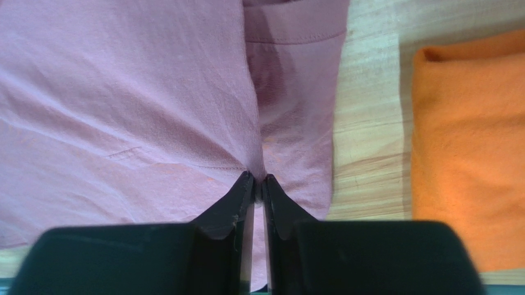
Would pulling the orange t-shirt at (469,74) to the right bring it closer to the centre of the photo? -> No
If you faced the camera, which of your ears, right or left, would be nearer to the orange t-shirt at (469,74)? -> Left
